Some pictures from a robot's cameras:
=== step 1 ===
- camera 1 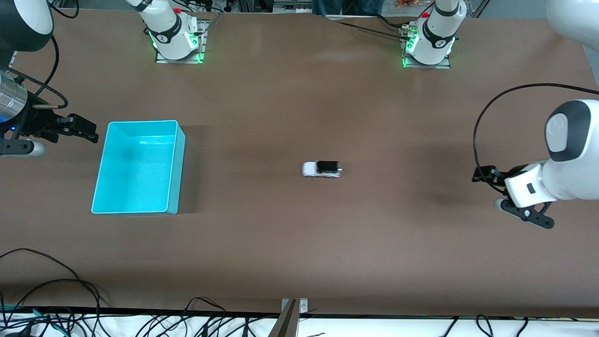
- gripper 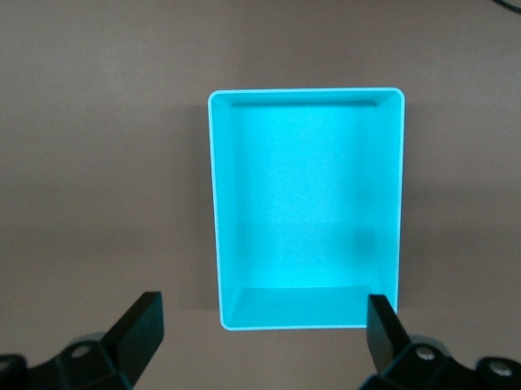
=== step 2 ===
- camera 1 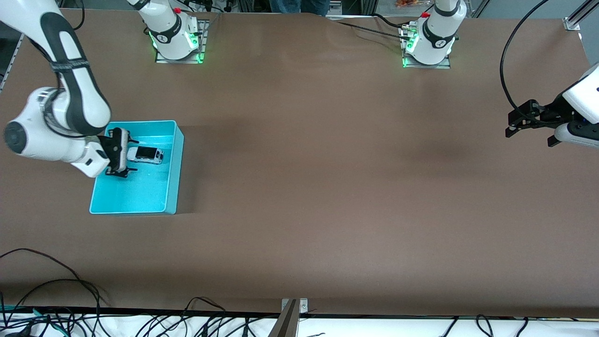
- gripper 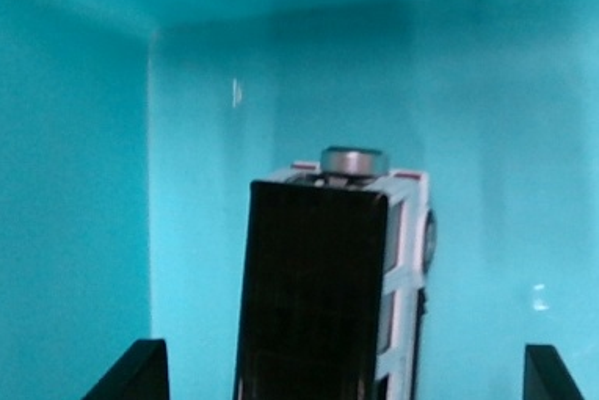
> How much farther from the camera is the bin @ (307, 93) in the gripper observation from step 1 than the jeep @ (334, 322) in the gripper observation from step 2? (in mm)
254 millimetres.
